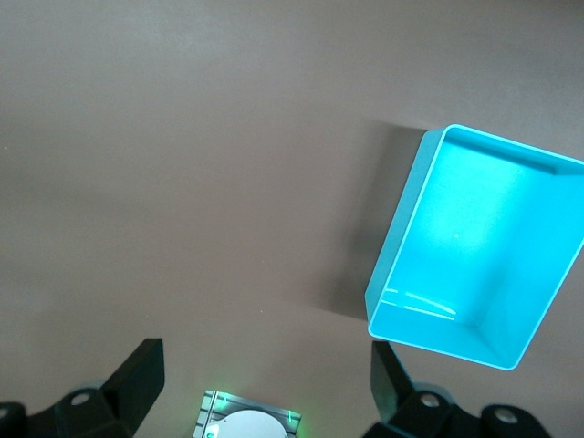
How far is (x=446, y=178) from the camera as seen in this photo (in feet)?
1.839

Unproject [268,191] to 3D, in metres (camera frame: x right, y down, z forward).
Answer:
(-0.041, -0.048, 0.575)

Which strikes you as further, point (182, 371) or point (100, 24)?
point (182, 371)

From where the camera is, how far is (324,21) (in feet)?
1.652

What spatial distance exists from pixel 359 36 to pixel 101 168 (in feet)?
1.480

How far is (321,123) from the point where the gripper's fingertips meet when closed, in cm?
43.6

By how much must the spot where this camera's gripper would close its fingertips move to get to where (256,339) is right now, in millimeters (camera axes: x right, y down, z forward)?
(-58, 162, 490)

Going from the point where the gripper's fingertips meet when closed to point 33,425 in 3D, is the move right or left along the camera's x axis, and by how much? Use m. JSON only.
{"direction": "left", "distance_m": 0.064}

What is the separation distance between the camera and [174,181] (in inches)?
22.58

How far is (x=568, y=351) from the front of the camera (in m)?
0.645

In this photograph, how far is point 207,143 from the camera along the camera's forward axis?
55.6 cm

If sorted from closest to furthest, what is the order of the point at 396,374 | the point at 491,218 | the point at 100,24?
1. the point at 396,374
2. the point at 100,24
3. the point at 491,218

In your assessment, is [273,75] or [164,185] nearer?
[273,75]

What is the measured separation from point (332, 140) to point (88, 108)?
38.3cm

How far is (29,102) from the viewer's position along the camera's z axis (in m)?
0.544

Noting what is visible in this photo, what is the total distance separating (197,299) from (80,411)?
21.74 inches

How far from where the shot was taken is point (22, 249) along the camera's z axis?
0.614 metres

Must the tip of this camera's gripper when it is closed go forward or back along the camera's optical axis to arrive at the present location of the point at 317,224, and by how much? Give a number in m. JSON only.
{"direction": "forward", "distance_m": 0.425}

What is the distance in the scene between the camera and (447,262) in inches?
23.63

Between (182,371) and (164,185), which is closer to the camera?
(164,185)

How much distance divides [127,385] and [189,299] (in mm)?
540

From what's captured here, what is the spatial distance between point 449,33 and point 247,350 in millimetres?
621

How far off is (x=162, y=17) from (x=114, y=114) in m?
0.162

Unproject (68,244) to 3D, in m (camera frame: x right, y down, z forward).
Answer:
(-0.392, 0.041, 0.609)

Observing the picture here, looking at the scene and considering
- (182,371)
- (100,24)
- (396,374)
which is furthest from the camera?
(182,371)

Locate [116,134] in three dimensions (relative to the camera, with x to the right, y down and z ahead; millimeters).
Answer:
(-281, -136, 555)

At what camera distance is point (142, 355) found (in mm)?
132
